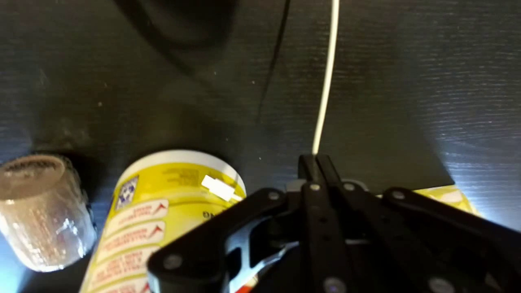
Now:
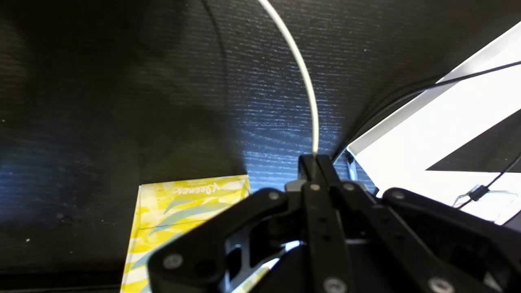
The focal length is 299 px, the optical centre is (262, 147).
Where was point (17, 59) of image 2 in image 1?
[288, 103]
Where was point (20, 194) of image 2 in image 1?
hidden
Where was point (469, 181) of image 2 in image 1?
out of view
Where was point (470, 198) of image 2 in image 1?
out of view
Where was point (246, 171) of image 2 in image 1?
[453, 182]
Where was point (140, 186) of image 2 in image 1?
hidden
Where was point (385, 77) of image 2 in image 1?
out of view
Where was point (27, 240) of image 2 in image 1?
hidden
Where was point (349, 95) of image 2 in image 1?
out of view
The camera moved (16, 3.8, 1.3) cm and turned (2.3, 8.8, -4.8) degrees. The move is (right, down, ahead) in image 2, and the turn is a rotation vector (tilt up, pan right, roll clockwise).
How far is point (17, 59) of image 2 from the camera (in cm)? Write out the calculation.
In image 1: (288, 103)
Lens distortion: small
With the camera's turn undone = (288, 103) rotated by (-2.3, -8.8, 4.8) degrees = (245, 116)
Parallax in x = 245 - 17 = 228 px
Pixels from centre = 245 - 262 = -17 px
Depth = (focal length * move right - pixels from centre * move ahead) / parallax = (299 * 16 - (-17) * 1.3) / 228 = (4784 - (-22.1)) / 228 = 4806.1 / 228 = 21.1 cm
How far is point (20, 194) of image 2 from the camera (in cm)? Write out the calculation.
In image 1: hidden, so can't triangulate
Estimated depth: about 27.5 cm
